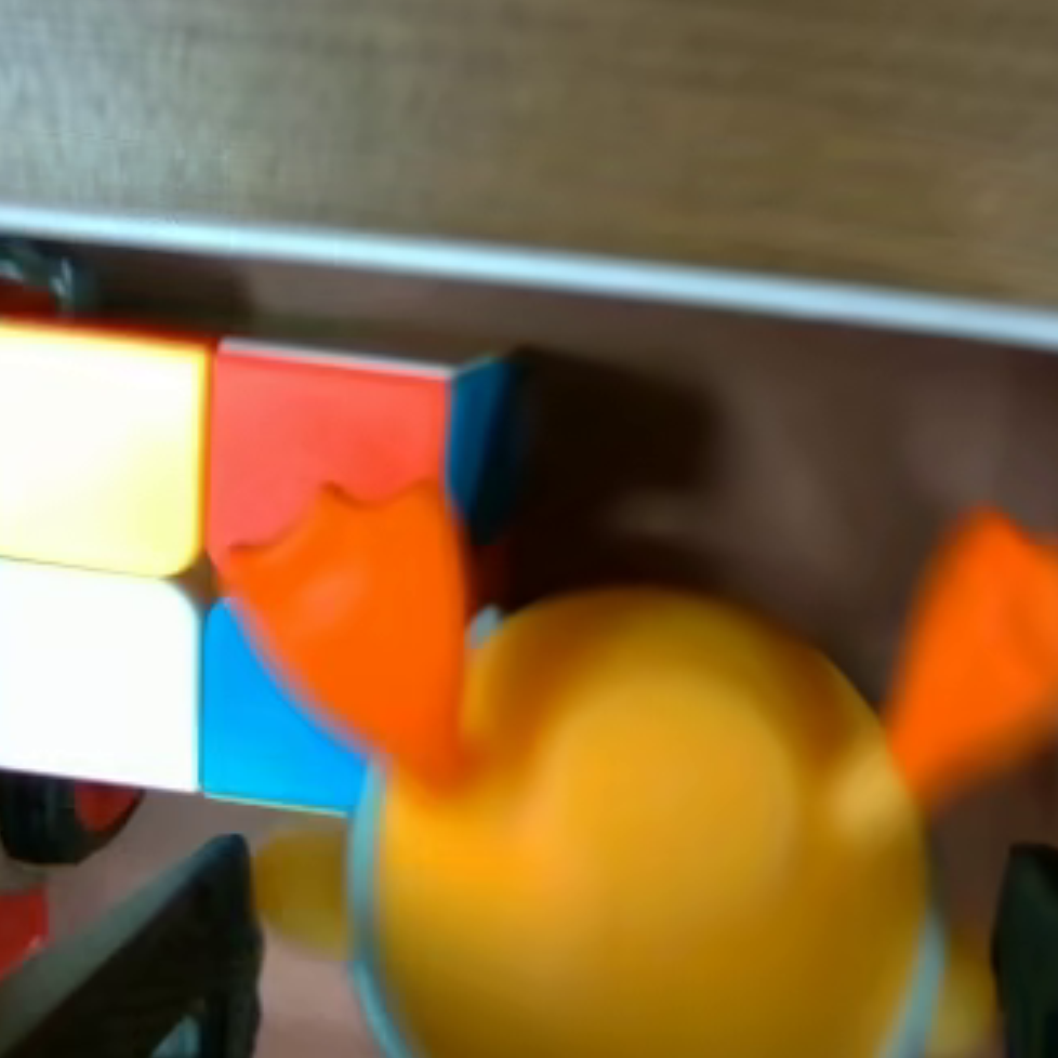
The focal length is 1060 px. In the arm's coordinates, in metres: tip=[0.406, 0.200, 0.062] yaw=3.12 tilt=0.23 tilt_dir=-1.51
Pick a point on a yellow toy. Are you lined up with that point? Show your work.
Yellow toy: pixel (621, 894)
Spot straight below the gripper: (635, 854)
Error right in the picture ≈ -0.002 m
Error up in the picture ≈ -0.004 m
Picture right, in the arm's axes = (cos(yaw), sin(yaw)) = (cos(3.12), sin(3.12)) = (-1.000, 0.022)
Picture up, in the arm's axes = (-sin(yaw), cos(yaw)) = (-0.022, -1.000)
Move = error right × picture right + error up × picture up = -0.002 × (-1.000, 0.022) + (-0.004) × (-0.022, -1.000) = (0.002, 0.004) m
Target = tip + move = (0.406, 0.200) + (0.002, 0.004) = (0.408, 0.204) m
Length of the move = √(0.002² + 0.004²) = 0.004 m
Lined up (within 0.02 m)? 0.004 < 0.02, so yes
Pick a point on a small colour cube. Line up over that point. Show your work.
Small colour cube: pixel (86, 394)
Spot straight below the gripper: (635, 854)
Error right in the picture ≈ -0.056 m
Error up in the picture ≈ 0.042 m
Picture right, in the arm's axes = (cos(yaw), sin(yaw)) = (cos(3.12), sin(3.12)) = (-1.000, 0.022)
Picture up, in the arm's axes = (-sin(yaw), cos(yaw)) = (-0.022, -1.000)
Move = error right × picture right + error up × picture up = -0.056 × (-1.000, 0.022) + 0.042 × (-0.022, -1.000) = (0.055, -0.043) m
Target = tip + move = (0.406, 0.200) + (0.055, -0.043) = (0.461, 0.157) m
Length of the move = √(0.055² + (-0.043)²) = 0.070 m
Lined up before moving (within 0.02 m)? 0.070 ≥ 0.02, so no
